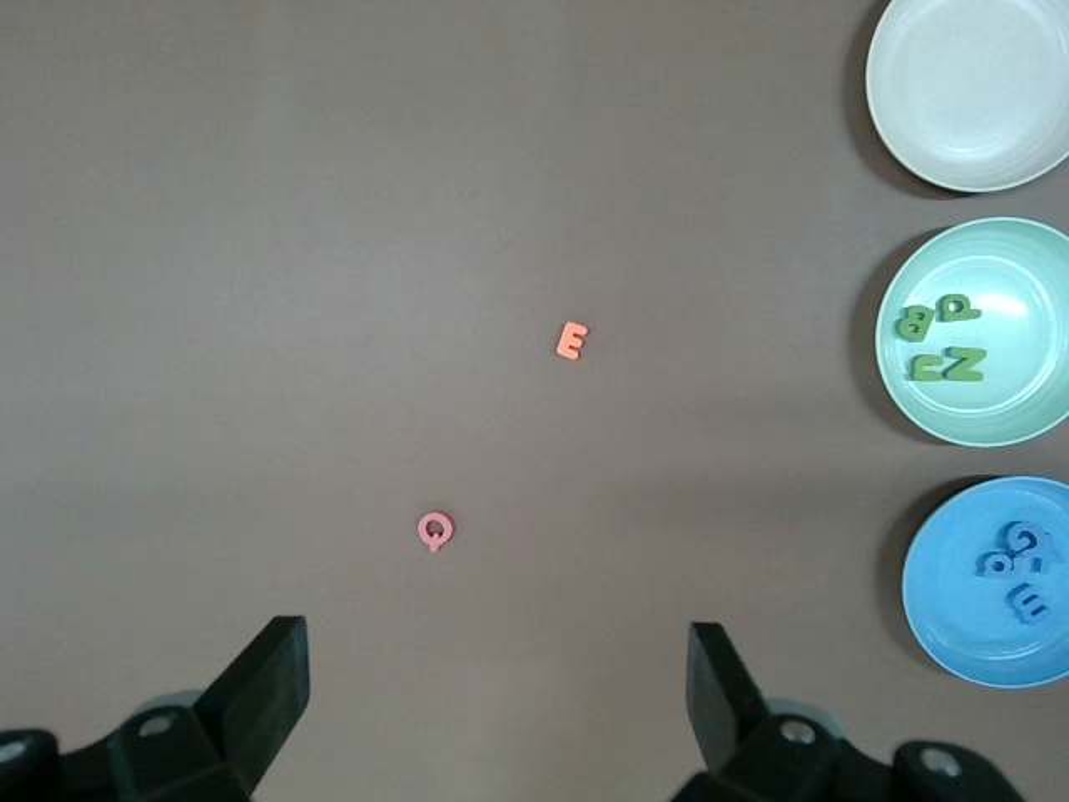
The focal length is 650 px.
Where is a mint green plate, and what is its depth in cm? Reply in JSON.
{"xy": [1004, 251], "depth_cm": 56.4}
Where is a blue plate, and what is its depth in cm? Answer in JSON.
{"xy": [942, 585], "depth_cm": 60.1}
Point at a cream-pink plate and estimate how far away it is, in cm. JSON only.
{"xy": [977, 92], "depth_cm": 55.8}
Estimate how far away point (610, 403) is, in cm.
60.6
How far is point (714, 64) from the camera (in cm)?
56.9
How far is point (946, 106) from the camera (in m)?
0.560
